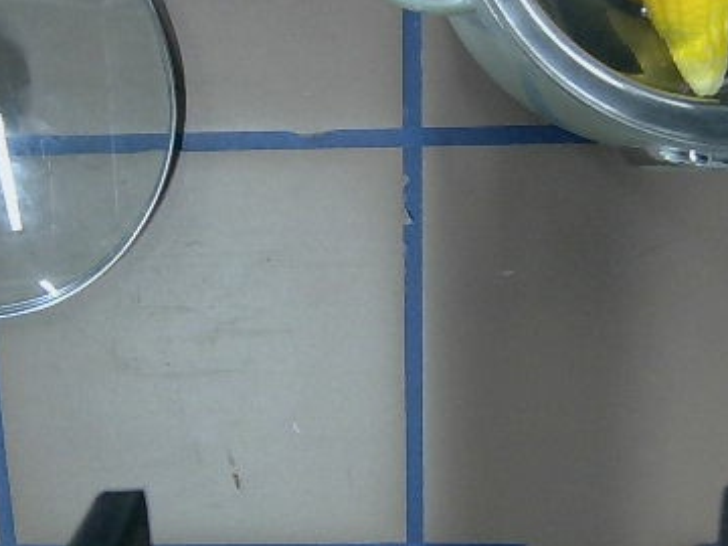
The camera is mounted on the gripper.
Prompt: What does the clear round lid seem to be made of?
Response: Glass, with a shiny rim.

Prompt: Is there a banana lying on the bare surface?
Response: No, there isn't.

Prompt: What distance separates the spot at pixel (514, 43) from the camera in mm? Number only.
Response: 352

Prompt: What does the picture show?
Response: A grayish-brown surface marked with blue tape lines, with part of a clear round lid at the upper left and a pot holding something yellow at the upper right.

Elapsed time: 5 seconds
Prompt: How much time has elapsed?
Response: 5 seconds

